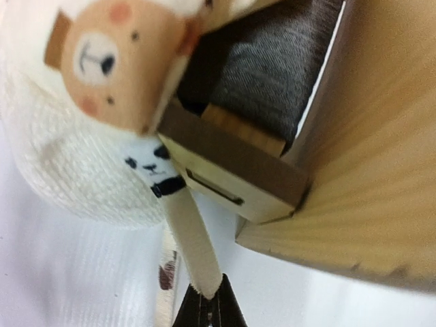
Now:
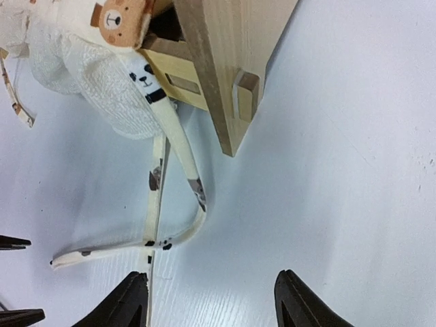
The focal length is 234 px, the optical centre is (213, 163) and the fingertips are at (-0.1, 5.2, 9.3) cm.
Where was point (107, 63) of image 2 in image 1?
[81, 137]
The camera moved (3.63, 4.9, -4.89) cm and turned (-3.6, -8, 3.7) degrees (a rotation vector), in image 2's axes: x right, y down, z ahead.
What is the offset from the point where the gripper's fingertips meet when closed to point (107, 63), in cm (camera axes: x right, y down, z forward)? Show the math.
Match in image 1: (81, 137)
Lens distortion: too large to triangulate
Estimated depth ≈ 10.7 cm
Right of the camera ≈ -5.6 cm
Down from the camera ≈ -5.3 cm
From the fingertips = (right, down, depth) - fingertips = (-5.6, -5.3, 10.7) - (-0.1, 5.2, 9.3) = (-5.5, -10.5, 1.4) cm
Between the fingers? no
